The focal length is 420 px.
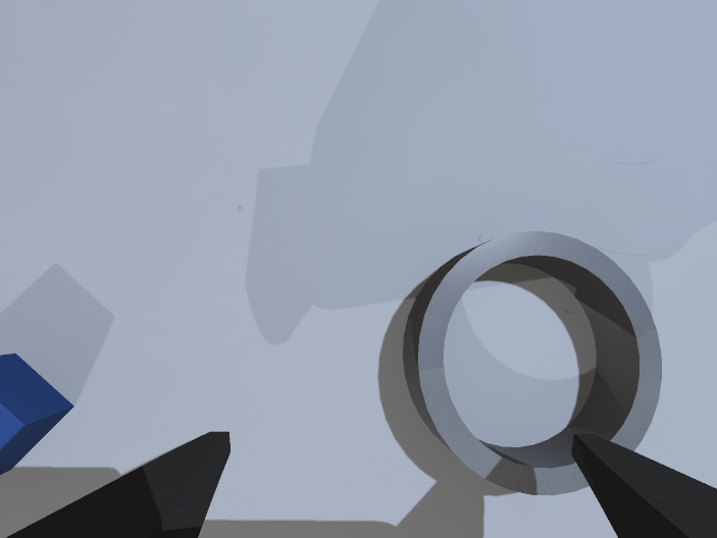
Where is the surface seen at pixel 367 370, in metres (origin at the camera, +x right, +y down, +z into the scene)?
(0.004, 0.041, 0.169)

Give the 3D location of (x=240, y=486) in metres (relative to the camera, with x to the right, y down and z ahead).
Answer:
(-0.044, 0.081, 0.158)

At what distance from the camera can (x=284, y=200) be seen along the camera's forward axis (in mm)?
172

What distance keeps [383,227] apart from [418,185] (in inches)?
0.95

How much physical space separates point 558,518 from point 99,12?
278mm

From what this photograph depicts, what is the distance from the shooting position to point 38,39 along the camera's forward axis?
0.168 meters

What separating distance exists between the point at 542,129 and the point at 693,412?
0.141m

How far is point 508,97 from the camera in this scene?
19.0 cm

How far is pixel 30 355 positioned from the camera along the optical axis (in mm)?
155

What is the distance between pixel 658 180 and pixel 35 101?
0.268 meters

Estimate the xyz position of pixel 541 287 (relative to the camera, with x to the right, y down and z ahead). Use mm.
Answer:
(79, 8, 181)

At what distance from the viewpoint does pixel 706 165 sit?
0.651 ft

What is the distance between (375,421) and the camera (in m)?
0.167

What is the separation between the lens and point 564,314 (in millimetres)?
181

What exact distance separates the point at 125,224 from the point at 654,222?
0.227 m

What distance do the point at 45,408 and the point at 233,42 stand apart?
155 mm

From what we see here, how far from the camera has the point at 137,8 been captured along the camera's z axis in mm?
174

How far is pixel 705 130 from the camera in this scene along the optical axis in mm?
200

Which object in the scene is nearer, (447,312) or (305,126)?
(447,312)
